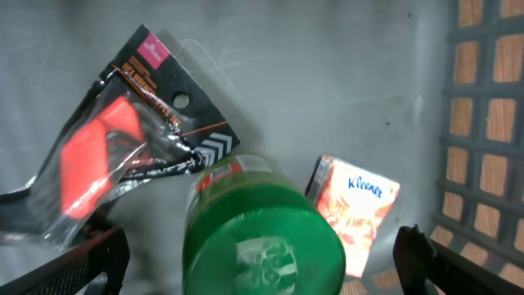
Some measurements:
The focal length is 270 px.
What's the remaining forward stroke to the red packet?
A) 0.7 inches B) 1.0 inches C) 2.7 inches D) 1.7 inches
C
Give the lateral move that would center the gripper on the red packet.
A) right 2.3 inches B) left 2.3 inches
A
